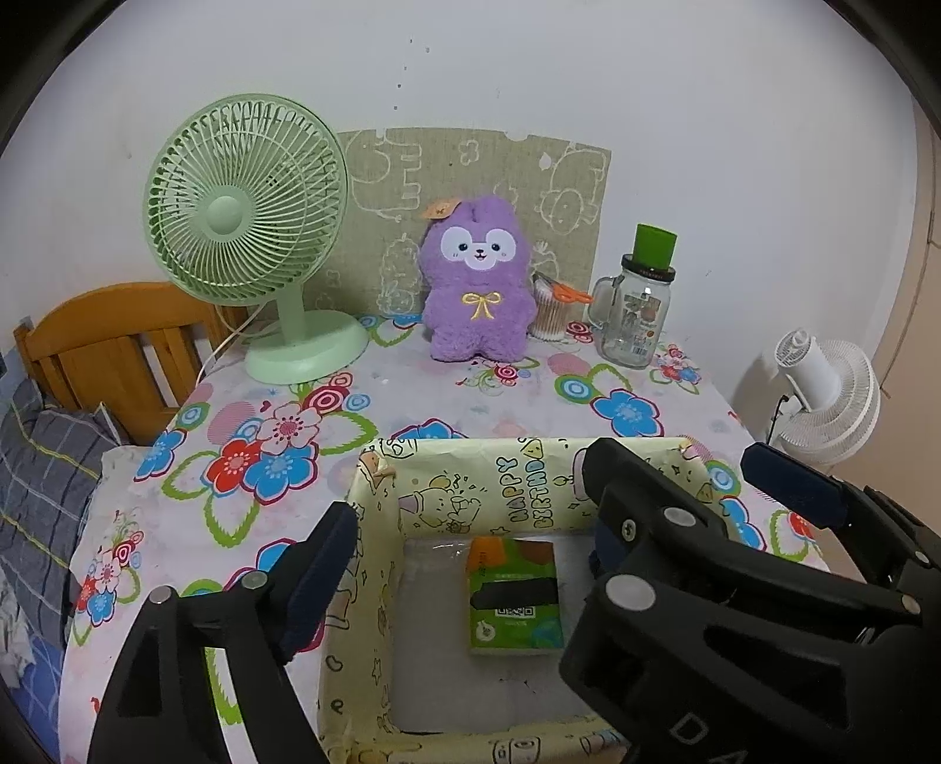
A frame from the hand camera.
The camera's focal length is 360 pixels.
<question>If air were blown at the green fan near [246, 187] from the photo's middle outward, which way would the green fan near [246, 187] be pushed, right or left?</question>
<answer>left</answer>
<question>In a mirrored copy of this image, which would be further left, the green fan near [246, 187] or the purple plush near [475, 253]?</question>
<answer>the purple plush</answer>
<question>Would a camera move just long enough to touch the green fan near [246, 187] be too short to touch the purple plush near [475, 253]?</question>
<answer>yes</answer>
